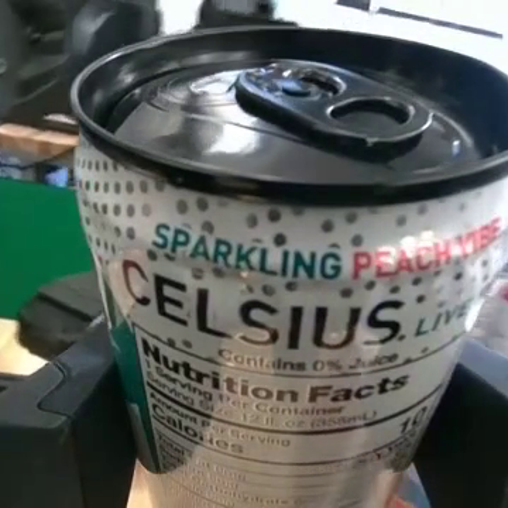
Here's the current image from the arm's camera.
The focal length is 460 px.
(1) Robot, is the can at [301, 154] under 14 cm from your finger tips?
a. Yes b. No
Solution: a.
